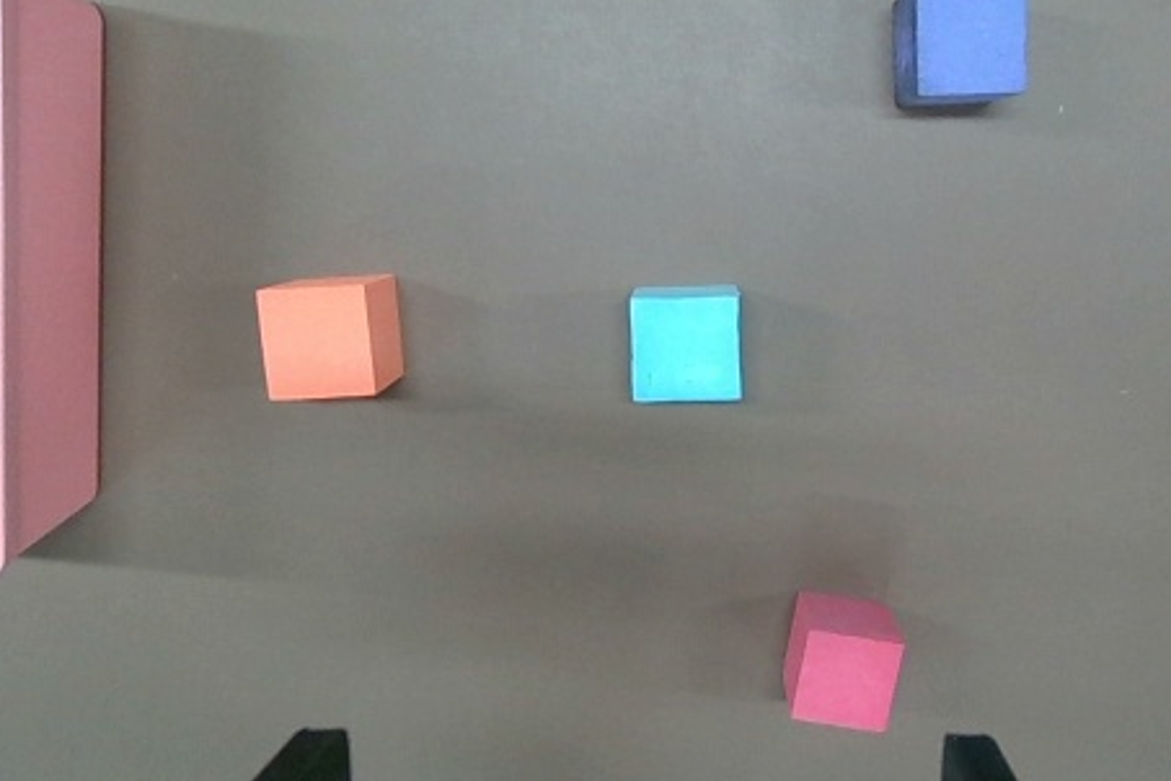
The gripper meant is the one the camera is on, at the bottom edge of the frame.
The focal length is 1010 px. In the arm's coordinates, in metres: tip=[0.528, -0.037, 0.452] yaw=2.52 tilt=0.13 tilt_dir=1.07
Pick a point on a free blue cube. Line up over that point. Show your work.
Free blue cube: at (686, 327)
Going straight down, the gripper lands at: (684, 336)
Offset right in the picture ≈ 0.002 m
Offset up in the picture ≈ 0.005 m
Picture right, in the arm's axes = (cos(yaw), sin(yaw)) = (cos(2.52), sin(2.52)) = (-0.813, 0.582)
Picture up, in the arm's axes = (-sin(yaw), cos(yaw)) = (-0.582, -0.813)
Move = offset right * picture right + offset up * picture up = 0.002 * (-0.813, 0.582) + 0.005 * (-0.582, -0.813) = (-0.005, -0.003) m
New position = tip + move = (0.528, -0.037) + (-0.005, -0.003) = (0.523, -0.040) m
Length of the move = sqrt((-0.005)^2 + (-0.003)^2) = 0.006 m
Lined up before the move (within 0.02 m)? 0.006 < 0.02, so yes
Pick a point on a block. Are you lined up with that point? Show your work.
Block: at (329, 329)
Going straight down, the gripper lands at: (684, 336)
Offset right in the picture ≈ -0.194 m
Offset up in the picture ≈ 0.008 m
Picture right, in the arm's axes = (cos(yaw), sin(yaw)) = (cos(2.52), sin(2.52)) = (-0.813, 0.582)
Picture up, in the arm's axes = (-sin(yaw), cos(yaw)) = (-0.582, -0.813)
Move = offset right * picture right + offset up * picture up = -0.194 * (-0.813, 0.582) + 0.008 * (-0.582, -0.813) = (0.153, -0.119) m
New position = tip + move = (0.528, -0.037) + (0.153, -0.119) = (0.681, -0.156) m
Length of the move = sqrt(0.153^2 + (-0.119)^2) = 0.194 m
Lined up (within 0.02 m)? 0.194 >= 0.02, so no
